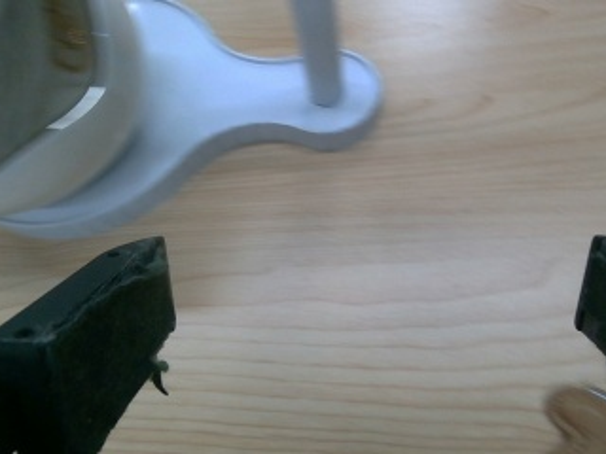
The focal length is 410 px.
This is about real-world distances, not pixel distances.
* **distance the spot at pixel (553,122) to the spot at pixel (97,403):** 9.2 in
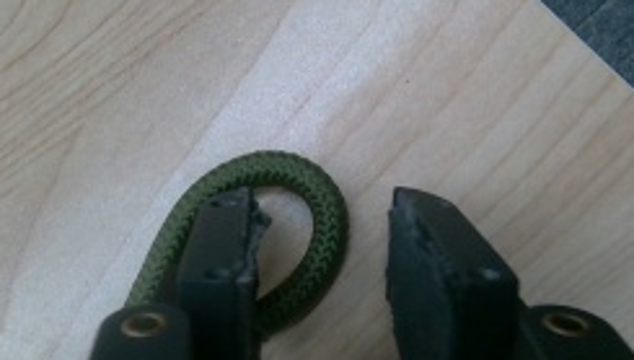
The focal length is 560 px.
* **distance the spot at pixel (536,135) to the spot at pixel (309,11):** 2.1 in
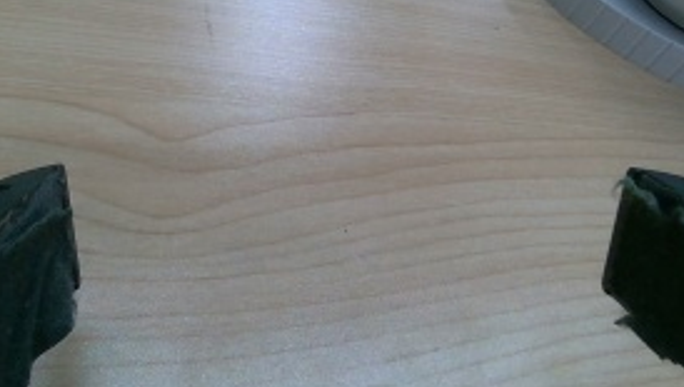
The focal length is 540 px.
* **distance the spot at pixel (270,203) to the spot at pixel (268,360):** 1.6 in
